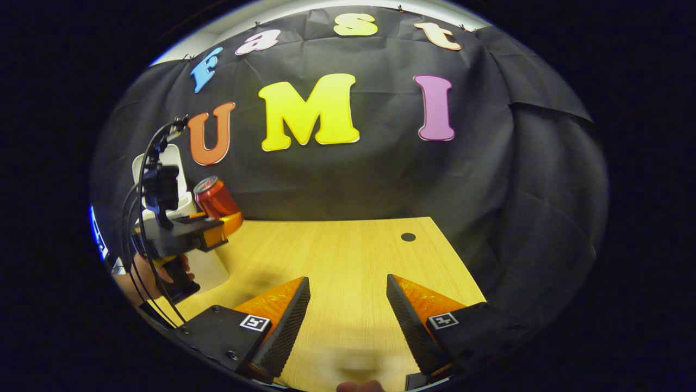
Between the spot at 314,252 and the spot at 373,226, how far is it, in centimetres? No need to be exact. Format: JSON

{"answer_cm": 27}

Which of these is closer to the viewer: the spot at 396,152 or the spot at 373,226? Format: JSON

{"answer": "spot at 396,152"}

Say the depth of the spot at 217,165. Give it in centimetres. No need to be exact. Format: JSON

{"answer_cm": 58}

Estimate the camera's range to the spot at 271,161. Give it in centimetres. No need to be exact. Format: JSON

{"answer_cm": 59}

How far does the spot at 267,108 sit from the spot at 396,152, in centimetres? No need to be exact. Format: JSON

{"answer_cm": 51}

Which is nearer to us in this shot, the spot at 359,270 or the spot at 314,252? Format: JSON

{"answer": "spot at 359,270"}

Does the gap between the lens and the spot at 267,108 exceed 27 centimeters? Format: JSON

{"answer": true}

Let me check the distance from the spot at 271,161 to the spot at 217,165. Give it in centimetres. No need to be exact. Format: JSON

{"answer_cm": 28}

